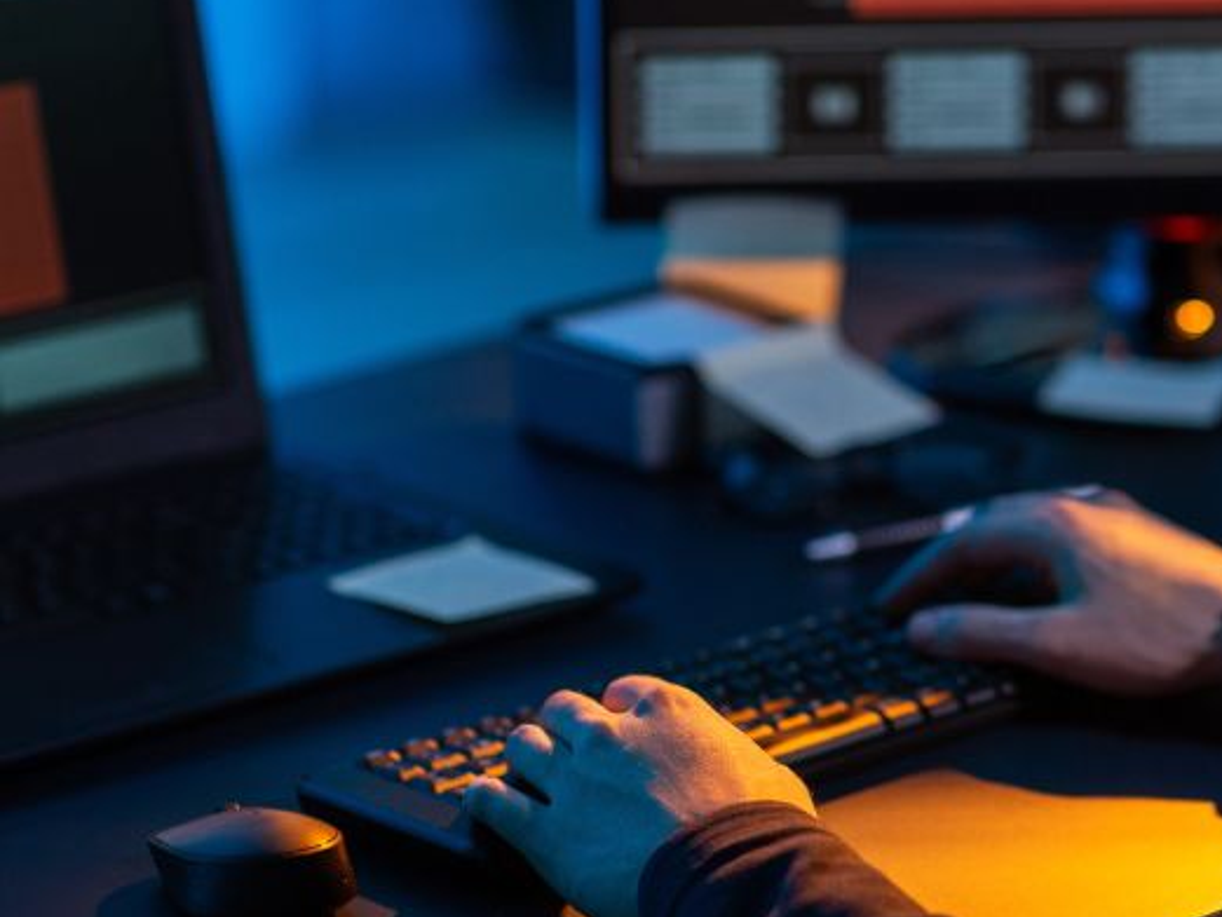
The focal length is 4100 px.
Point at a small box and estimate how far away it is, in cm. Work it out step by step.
Pixel: (615, 397)
Endpoints: (512, 352), (740, 442)
Size in pixels = √((740 - 512)² + (442 - 352)²) = 245 px
Physical size ≈ 11.4 cm
Distance from the camera = focal length · physical size / size in pixels = 4100 · 11.4 / 245 = 190.8 cm
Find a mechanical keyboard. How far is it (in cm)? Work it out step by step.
Pixel: (749, 681)
Endpoints: (306, 800), (1002, 674)
Size in pixels = √((1002 - 306)² + (800 - 674)²) = 707 px
Physical size ≈ 27.1 cm
Distance from the camera = focal length · physical size / size in pixels = 4100 · 27.1 / 707 = 157.2 cm
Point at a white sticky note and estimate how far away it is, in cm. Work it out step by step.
Pixel: (463, 582)
Endpoints: (329, 585), (594, 582)
Size in pixels = √((594 - 329)² + (585 - 582)²) = 265 px
Physical size ≈ 11.0 cm
Distance from the camera = focal length · physical size / size in pixels = 4100 · 11.0 / 265 = 170.2 cm
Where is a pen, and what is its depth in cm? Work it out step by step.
Pixel: (908, 531)
Endpoints: (803, 554), (1103, 486)
Size in pixels = √((1103 - 803)² + (554 - 486)²) = 308 px
Physical size ≈ 13.4 cm
Distance from the camera = focal length · physical size / size in pixels = 4100 · 13.4 / 308 = 178.4 cm
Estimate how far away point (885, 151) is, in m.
1.949
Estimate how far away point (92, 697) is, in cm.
158.6
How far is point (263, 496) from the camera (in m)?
1.806
